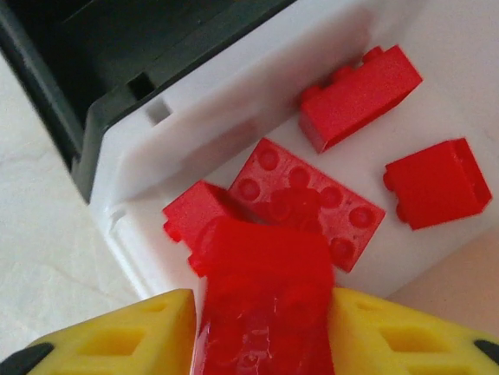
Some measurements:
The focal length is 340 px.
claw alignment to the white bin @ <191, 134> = left by 2 centimeters, up by 3 centimeters
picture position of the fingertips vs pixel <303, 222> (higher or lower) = lower
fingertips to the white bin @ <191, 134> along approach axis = 5 centimeters
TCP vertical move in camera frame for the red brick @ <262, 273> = up
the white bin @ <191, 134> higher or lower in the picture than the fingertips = higher
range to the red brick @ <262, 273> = 9 centimeters
